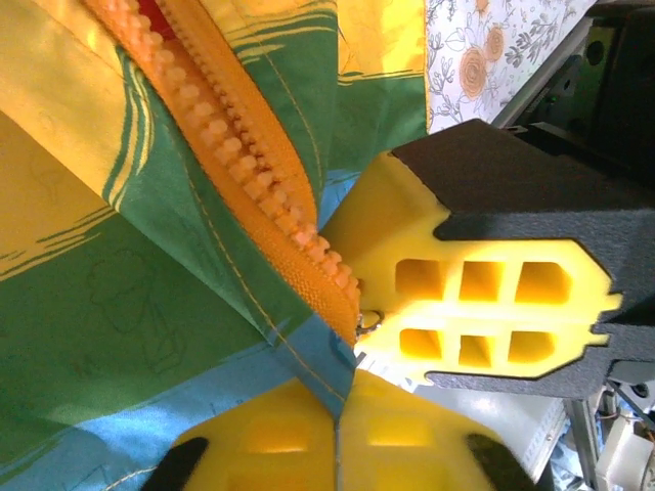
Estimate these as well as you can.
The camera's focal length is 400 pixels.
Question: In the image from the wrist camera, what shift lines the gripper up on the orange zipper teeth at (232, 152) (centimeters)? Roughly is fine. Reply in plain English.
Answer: Move 2 cm to the left and 6 cm up to align with the orange zipper teeth at (232, 152).

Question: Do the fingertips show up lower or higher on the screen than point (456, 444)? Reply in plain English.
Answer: The fingertips are higher in the 2D image.

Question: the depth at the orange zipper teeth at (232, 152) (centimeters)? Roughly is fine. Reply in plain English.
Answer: Maybe 7 cm.

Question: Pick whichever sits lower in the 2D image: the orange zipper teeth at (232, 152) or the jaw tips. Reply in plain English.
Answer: In the 2D image, the jaw tips appear lower than the orange zipper teeth at (232, 152).

